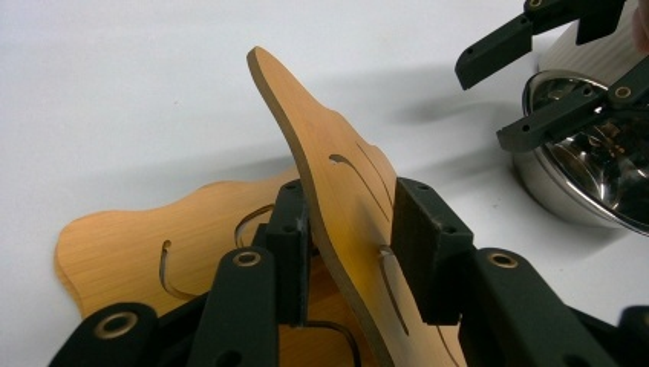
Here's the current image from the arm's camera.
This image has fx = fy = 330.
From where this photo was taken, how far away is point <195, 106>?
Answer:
The depth is 21 centimeters.
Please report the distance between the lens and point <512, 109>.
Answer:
Point <512, 109> sits about 29 centimeters away.
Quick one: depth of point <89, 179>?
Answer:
Approximately 17 centimeters.
